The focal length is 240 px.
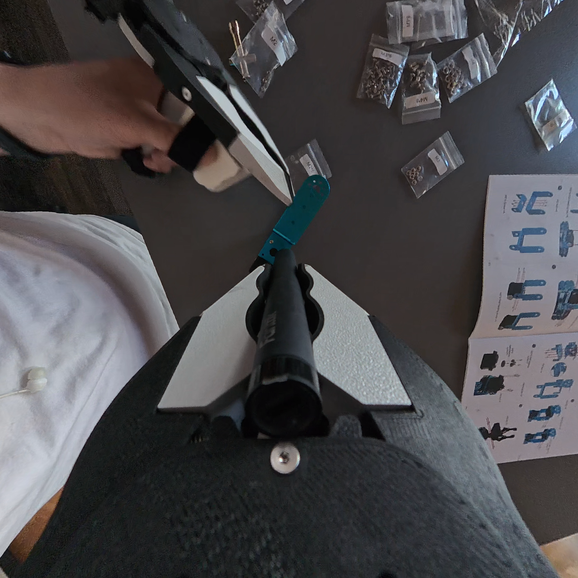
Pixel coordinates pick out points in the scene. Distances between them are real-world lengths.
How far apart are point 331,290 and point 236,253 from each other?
0.190 meters

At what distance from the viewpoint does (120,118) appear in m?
0.172

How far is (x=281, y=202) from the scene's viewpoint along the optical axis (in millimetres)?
272

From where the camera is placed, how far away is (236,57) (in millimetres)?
229

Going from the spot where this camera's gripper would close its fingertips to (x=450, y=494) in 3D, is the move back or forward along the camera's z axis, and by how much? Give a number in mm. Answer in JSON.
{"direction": "back", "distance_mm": 108}

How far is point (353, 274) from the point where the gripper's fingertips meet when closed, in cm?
16.4

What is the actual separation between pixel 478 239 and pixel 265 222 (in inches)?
10.41

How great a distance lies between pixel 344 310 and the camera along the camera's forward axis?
98 mm

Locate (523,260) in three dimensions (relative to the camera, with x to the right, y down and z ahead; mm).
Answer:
(295, -35, 305)

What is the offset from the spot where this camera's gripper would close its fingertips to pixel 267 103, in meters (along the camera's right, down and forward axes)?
(-0.020, -0.180, 0.098)

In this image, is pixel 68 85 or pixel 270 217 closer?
pixel 68 85

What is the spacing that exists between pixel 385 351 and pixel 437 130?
30.7 cm

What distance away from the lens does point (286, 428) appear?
0.060m

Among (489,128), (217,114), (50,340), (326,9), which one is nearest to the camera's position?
(217,114)

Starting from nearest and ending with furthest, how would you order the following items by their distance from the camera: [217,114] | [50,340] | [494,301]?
[217,114], [50,340], [494,301]

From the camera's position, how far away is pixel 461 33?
0.251 meters

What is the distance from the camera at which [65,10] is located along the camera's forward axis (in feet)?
0.726

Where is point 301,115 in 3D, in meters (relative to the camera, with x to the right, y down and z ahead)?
(0.013, -0.184, 0.257)

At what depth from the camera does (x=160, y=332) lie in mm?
301

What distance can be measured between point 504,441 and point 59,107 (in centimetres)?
63.9

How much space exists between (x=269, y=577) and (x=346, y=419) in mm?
31

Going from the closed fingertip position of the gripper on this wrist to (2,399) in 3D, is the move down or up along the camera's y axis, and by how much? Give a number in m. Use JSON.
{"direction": "down", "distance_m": 0.091}

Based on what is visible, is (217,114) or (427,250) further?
(427,250)

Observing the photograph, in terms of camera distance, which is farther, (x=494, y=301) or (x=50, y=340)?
(x=494, y=301)

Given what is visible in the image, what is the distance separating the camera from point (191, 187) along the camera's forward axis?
0.261 m

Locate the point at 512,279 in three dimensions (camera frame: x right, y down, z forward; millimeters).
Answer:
(282, -12, 306)

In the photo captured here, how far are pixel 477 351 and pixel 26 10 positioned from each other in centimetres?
200.6
